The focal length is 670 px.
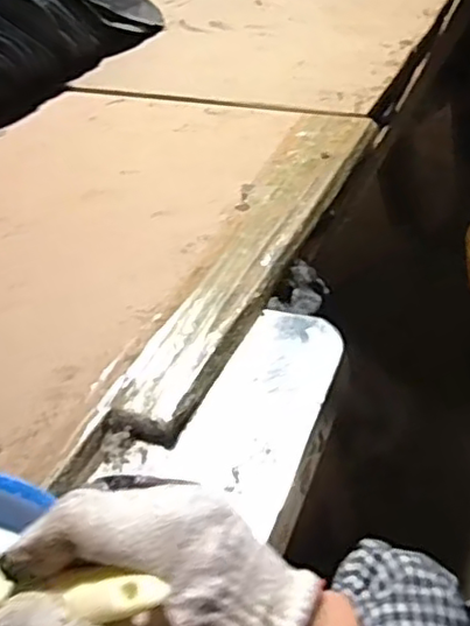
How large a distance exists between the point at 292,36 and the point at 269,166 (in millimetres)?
388

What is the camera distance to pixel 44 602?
0.30 meters

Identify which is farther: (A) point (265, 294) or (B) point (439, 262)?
(B) point (439, 262)

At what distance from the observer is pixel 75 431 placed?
0.62 m

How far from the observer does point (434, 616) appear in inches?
11.67

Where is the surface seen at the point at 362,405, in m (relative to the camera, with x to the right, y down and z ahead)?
(0.286, 0.201, 1.534)

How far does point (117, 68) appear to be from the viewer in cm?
113.1

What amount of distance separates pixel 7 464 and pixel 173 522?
35.7 centimetres

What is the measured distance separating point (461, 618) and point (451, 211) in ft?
5.04

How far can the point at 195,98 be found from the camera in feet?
3.31

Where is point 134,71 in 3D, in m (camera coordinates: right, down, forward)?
(-0.169, -0.404, 1.109)

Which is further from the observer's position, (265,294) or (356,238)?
(356,238)

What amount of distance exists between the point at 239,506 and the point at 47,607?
256 mm

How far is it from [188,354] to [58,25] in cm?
68.8

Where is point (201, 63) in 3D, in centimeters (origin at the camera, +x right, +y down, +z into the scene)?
(-5.9, -41.2, 108.0)

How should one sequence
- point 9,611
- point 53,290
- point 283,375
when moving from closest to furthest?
1. point 9,611
2. point 283,375
3. point 53,290

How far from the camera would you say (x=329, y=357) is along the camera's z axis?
62.3 cm

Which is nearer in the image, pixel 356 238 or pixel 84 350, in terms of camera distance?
pixel 84 350

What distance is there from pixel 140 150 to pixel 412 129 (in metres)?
0.86

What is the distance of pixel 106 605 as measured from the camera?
0.30 m

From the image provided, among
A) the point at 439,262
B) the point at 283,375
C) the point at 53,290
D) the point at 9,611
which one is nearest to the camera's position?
the point at 9,611

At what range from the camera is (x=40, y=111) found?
1.07m

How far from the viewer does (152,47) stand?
3.796ft
